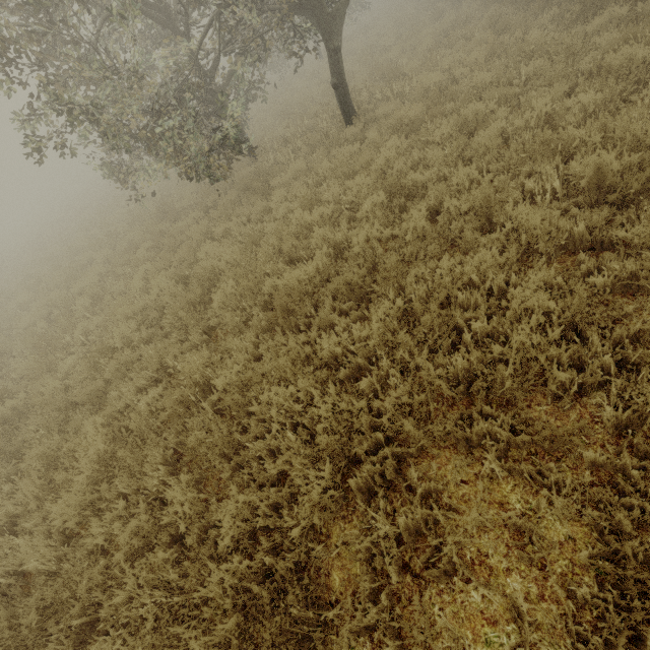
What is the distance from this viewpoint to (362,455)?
291 centimetres

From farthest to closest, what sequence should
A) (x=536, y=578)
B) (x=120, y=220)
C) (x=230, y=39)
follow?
(x=120, y=220) → (x=230, y=39) → (x=536, y=578)

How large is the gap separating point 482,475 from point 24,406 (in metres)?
8.74

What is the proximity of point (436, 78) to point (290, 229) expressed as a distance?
20.4ft

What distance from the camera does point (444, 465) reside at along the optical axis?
2.94 m

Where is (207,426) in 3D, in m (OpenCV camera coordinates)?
(-1.46, 1.25, 4.03)

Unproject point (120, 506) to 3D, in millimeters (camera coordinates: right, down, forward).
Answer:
(-2192, 1941, 3480)

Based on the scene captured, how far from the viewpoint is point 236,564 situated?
2.54 m

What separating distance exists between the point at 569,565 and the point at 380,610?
4.39 feet

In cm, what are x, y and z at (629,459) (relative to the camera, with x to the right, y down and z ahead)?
(211, 93, 225)

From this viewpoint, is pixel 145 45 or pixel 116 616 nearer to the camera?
pixel 116 616

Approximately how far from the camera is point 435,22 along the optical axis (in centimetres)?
1472

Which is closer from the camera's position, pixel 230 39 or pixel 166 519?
pixel 166 519

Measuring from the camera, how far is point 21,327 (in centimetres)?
1016

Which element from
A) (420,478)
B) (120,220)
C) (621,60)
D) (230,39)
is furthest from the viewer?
(120,220)

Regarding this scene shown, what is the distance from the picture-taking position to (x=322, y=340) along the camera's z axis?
391cm

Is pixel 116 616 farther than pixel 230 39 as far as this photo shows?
No

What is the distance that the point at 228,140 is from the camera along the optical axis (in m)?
8.32

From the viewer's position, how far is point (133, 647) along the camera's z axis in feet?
9.41

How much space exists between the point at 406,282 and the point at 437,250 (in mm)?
629

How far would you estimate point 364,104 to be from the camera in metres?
9.91

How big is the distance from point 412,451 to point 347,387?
0.95 metres

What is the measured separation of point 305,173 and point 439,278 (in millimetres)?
6142
